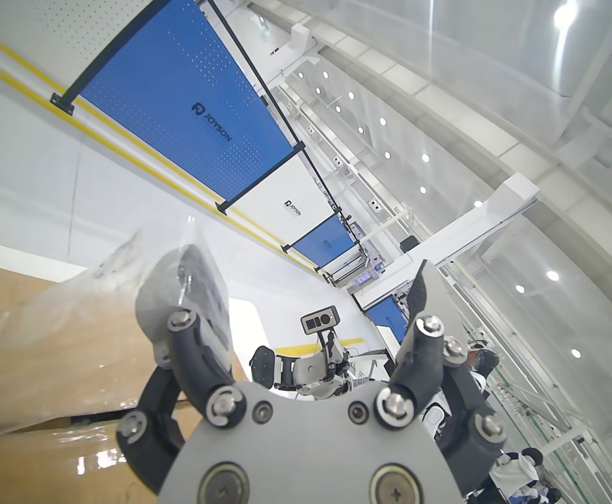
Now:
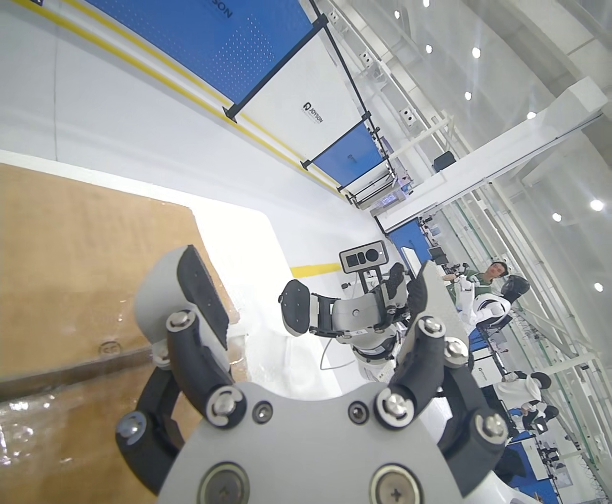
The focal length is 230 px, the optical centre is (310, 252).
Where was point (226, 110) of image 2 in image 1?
[218, 205]
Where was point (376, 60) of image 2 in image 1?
[345, 163]
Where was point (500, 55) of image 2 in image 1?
[445, 159]
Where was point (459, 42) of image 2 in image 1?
[411, 150]
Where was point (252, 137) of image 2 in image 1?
[239, 226]
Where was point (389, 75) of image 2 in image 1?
[357, 174]
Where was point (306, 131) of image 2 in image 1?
[287, 222]
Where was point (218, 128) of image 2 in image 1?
[210, 220]
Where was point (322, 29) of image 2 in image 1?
[300, 151]
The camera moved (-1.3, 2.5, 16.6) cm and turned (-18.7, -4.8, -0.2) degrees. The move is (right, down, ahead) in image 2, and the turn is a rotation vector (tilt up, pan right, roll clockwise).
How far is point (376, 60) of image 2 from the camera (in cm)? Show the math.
Match in image 1: (345, 163)
Lens distortion: too large to triangulate
Depth: about 517.2 cm
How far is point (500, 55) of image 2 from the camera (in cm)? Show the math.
Match in image 1: (445, 159)
Lens distortion: too large to triangulate
Depth: about 419.5 cm
